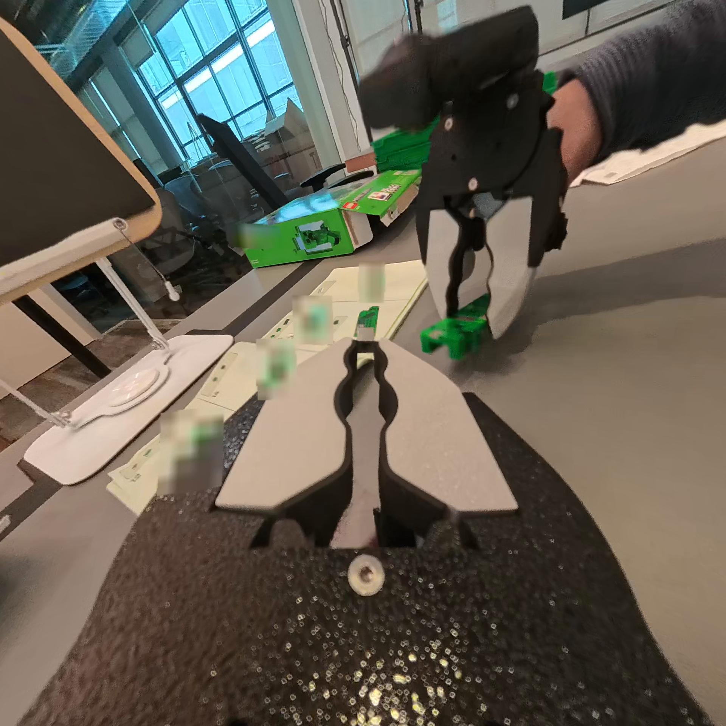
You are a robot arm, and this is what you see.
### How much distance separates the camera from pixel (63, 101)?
320 millimeters

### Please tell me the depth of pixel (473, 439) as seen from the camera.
79 millimeters

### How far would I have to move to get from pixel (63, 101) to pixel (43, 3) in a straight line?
5748 millimeters

